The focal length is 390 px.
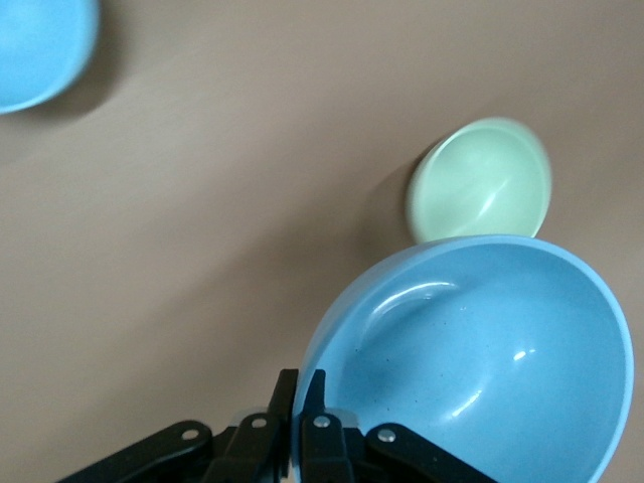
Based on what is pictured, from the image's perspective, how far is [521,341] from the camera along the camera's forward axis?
0.592ft

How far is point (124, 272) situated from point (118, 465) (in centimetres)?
26.5

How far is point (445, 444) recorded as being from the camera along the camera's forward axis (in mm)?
185

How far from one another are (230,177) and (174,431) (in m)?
0.25

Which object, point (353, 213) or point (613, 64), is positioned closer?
point (353, 213)

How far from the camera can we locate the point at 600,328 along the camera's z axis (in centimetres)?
15.9

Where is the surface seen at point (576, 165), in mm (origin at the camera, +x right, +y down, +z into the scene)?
(275, -88, 424)

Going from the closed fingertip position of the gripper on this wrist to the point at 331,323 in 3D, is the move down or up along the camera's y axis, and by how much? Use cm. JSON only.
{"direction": "up", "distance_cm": 3.3}

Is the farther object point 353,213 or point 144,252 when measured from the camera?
point 353,213

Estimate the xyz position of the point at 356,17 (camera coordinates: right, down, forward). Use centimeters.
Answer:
(2.7, -19.6, 33.2)

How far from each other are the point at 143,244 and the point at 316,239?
0.495ft

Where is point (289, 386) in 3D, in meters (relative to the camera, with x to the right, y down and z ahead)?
(-0.013, 0.052, 0.145)

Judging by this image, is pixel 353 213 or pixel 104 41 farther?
pixel 353 213

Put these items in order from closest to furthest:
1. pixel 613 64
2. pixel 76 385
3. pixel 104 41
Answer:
pixel 104 41, pixel 76 385, pixel 613 64

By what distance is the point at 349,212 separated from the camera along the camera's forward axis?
37.0 cm

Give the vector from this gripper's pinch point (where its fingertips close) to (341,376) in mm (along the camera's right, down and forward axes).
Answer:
(18, -5, 6)

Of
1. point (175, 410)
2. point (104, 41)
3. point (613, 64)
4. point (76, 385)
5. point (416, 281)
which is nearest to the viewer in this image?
point (416, 281)

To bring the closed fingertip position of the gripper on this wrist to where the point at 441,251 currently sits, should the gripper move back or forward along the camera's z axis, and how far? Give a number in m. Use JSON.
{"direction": "back", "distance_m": 0.024}

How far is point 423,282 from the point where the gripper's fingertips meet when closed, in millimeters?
71

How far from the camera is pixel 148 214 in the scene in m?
0.33

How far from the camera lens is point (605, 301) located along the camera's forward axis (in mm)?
153

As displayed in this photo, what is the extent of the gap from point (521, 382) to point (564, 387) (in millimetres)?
17

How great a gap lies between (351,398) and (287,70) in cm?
26.8

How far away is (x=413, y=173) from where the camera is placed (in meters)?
0.38

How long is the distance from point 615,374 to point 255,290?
0.905ft

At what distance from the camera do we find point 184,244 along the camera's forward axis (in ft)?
1.11

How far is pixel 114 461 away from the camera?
0.320 feet
